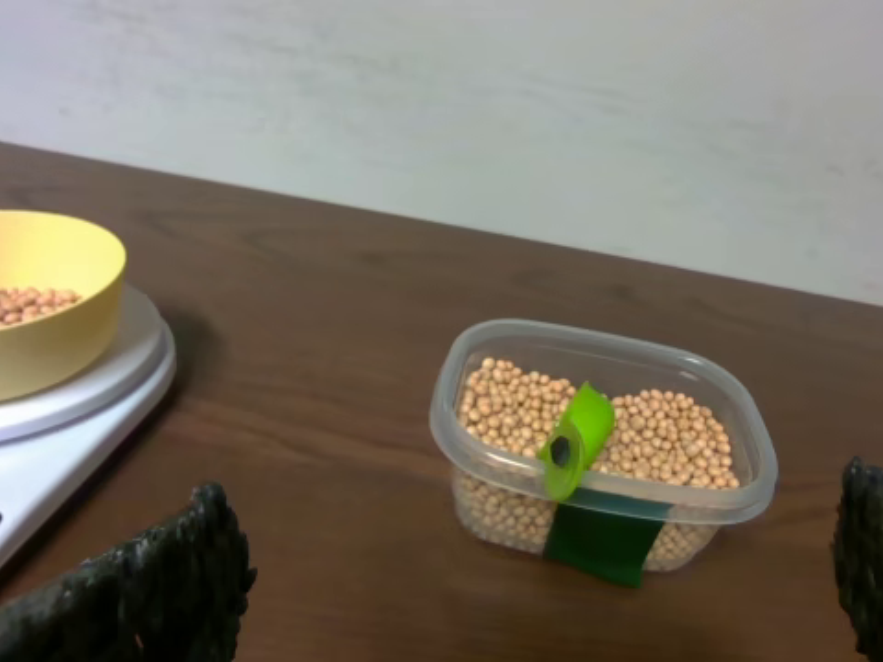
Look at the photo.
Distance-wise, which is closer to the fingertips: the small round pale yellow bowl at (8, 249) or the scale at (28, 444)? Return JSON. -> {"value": "scale"}
